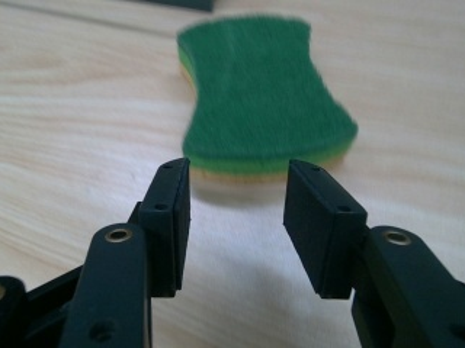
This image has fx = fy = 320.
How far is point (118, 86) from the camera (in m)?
0.192
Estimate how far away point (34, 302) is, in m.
0.062
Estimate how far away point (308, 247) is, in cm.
8.7
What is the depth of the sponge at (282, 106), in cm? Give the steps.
True span ≈ 6.5 cm
Edge pixels: (194, 112), (339, 103)
Span in pixels = √((339 − 194)² + (112 − 103)²) = 145 px
Depth = focal length × true span ÷ span in pixels = 320 × 6.5 ÷ 145 = 14.3 cm
